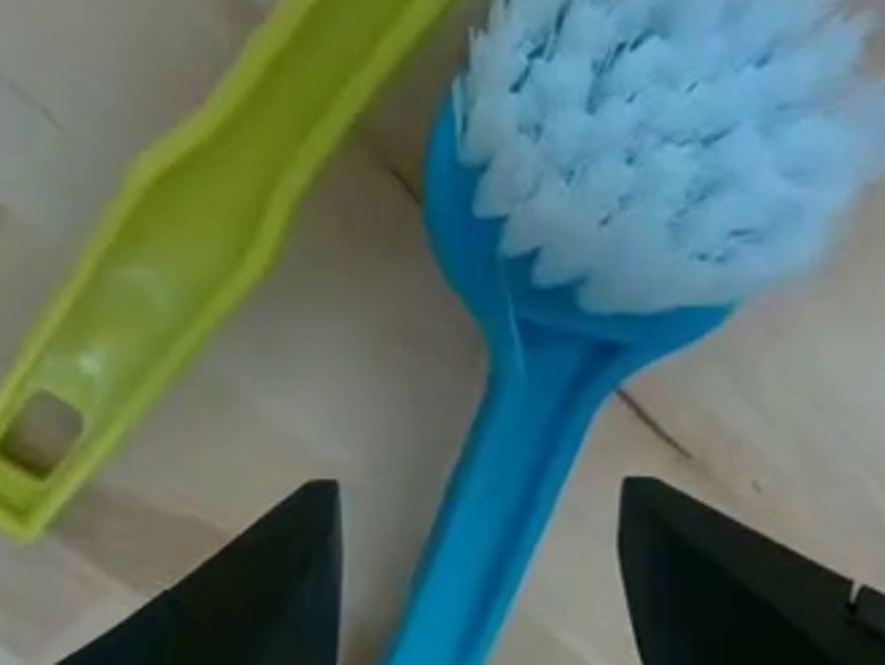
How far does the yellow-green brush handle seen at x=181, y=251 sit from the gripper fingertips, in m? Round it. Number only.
0.05
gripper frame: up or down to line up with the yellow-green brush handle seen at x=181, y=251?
up
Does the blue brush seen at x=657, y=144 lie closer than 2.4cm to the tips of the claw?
nope
